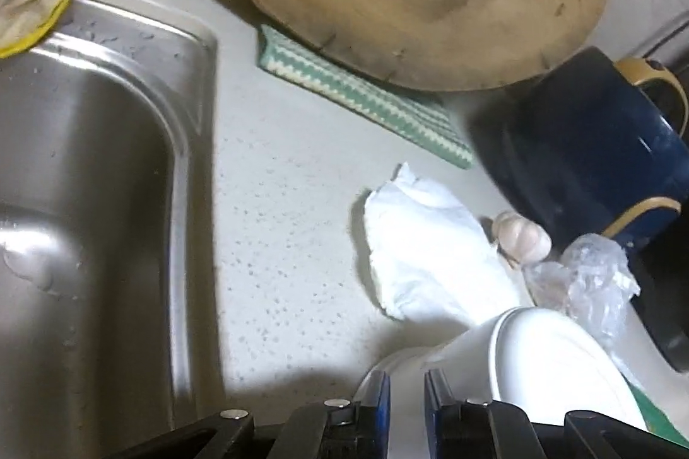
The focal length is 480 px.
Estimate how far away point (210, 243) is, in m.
0.206
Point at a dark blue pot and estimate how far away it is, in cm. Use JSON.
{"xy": [592, 154], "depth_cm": 41.5}
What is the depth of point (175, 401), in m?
0.170
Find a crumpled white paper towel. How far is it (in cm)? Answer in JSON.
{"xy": [435, 255], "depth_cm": 31.0}
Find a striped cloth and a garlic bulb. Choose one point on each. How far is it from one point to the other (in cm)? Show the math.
Striped cloth: at (365, 91), depth: about 37.8 cm
Garlic bulb: at (523, 239), depth: about 36.6 cm
Difference in the image plane: about 17.8 cm
Depth difference = 37.8 - 36.6 = 1.2 cm
Straight-line distance = sqrt(difference in the image plane^2 + depth difference^2) = sqrt(17.8^2 + 1.2^2) = 17.8 cm
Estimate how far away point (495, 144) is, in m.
0.573
